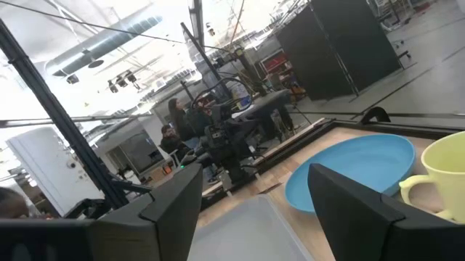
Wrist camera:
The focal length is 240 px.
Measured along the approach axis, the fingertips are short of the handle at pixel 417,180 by 13.4 centimeters.
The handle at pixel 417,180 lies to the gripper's right.
